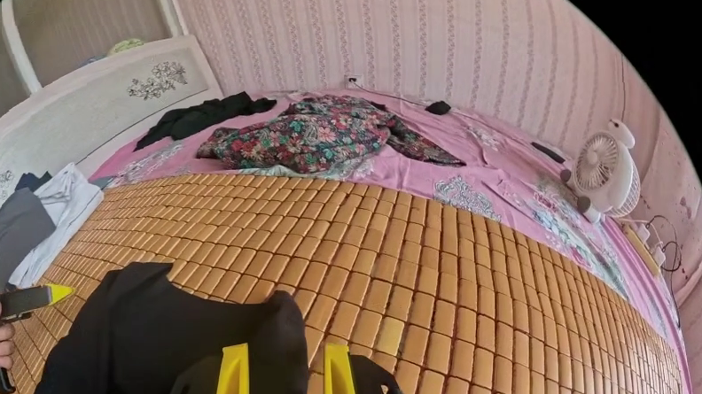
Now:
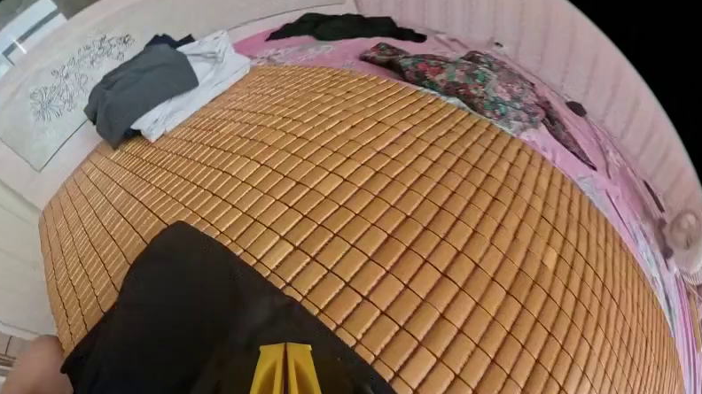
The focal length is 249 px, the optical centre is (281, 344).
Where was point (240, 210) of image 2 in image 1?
hidden
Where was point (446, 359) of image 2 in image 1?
out of view
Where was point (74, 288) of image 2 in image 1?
out of view
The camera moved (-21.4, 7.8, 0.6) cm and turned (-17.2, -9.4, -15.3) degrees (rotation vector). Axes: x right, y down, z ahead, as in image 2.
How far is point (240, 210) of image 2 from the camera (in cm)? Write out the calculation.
Same point in image 1: hidden, so can't triangulate
Depth ≈ 32.5 cm
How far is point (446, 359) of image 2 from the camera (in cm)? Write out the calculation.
Same point in image 1: out of view, so can't triangulate
Depth ≈ 22.6 cm
